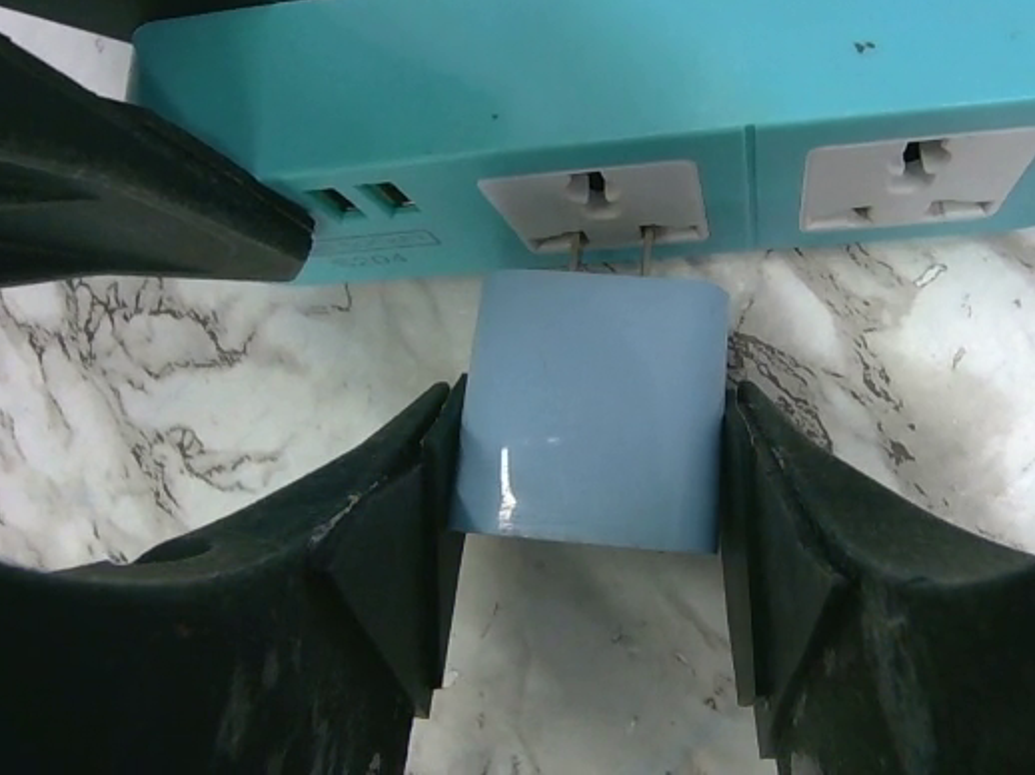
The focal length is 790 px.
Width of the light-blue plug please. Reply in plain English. I'd put it at 1.6 inches.
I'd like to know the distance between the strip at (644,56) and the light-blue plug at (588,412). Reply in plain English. Looks like 2.0 inches.
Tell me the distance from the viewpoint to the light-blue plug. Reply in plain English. Its depth is about 4.6 inches.
